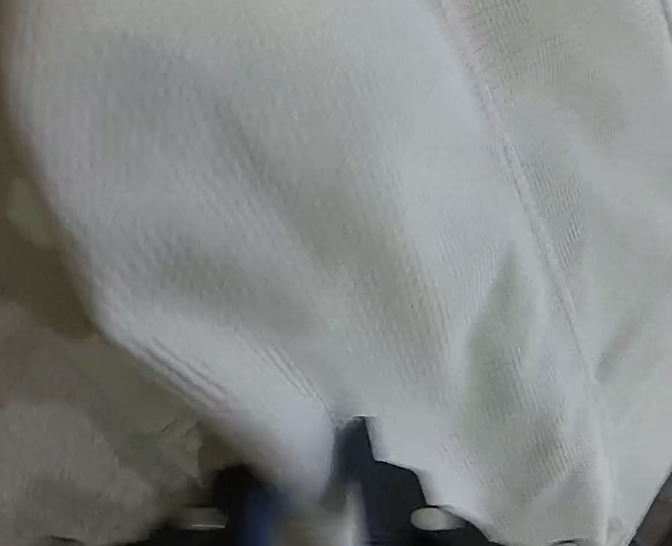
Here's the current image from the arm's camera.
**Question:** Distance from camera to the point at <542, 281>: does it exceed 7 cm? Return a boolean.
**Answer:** true

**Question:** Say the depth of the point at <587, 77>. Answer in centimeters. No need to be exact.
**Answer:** 15

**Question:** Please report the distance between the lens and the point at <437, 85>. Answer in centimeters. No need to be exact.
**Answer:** 12

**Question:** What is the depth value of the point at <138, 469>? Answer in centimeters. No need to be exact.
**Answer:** 15

